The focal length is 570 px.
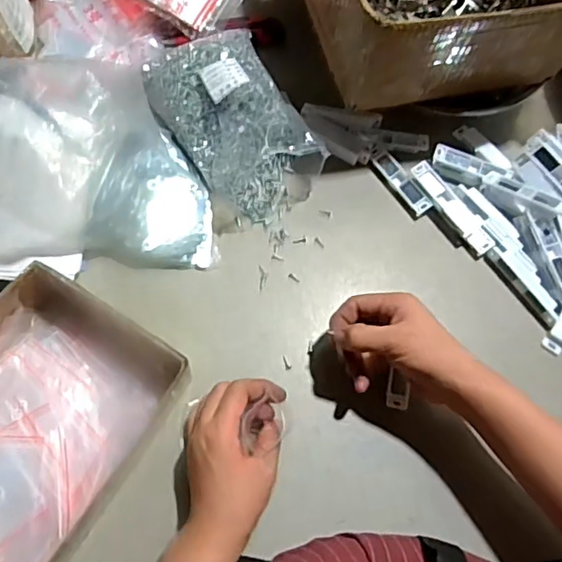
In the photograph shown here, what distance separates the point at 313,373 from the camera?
1.841 ft

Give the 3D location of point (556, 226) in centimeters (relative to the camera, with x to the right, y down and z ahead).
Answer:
(28.5, -5.9, 60.5)

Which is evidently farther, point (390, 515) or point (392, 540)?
point (390, 515)

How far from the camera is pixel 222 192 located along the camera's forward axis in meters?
0.614

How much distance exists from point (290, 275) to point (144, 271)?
15.2 centimetres

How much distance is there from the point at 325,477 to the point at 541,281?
29.6cm

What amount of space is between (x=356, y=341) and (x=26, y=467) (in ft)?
0.989

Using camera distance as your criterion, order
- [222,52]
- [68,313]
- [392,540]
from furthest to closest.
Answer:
[222,52], [68,313], [392,540]

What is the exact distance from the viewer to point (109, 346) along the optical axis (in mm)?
534

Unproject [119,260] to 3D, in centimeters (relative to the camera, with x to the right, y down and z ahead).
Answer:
(-16.8, -2.3, 57.3)

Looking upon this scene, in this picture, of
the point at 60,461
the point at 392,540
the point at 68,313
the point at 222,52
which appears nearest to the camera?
the point at 392,540

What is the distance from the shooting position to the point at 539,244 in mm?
600

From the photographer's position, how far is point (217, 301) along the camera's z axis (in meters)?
0.584

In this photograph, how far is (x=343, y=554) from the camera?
0.422m

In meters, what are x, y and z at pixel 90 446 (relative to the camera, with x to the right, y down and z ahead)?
(-0.167, 0.144, 0.498)

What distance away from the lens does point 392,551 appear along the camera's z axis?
0.426 m

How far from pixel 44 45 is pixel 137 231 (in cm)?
29.0

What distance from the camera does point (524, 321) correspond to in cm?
60.5

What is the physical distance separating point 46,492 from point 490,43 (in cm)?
57.6

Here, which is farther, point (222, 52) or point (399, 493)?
point (222, 52)

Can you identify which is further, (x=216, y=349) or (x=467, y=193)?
(x=467, y=193)

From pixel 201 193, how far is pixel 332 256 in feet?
0.509

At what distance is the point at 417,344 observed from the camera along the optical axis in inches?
19.00
